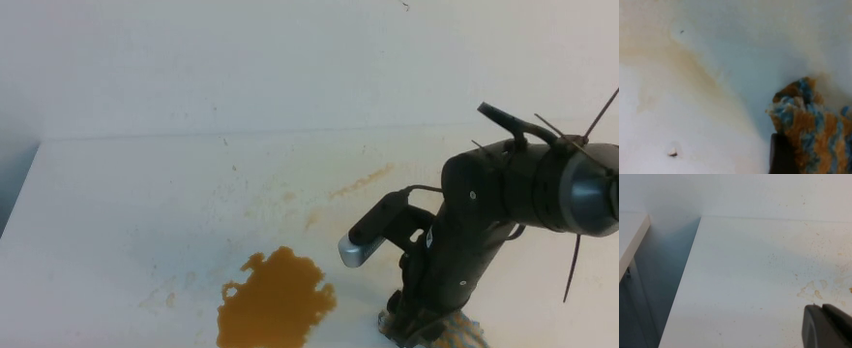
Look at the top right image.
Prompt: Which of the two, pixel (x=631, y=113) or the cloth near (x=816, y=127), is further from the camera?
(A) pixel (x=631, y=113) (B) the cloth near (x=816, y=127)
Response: (A)

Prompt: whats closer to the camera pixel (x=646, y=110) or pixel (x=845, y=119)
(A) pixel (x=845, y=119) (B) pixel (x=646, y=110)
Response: (A)

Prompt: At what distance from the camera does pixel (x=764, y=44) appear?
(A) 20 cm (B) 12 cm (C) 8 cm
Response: (B)

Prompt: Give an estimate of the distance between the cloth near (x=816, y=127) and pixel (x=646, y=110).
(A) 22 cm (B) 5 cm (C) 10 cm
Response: (C)

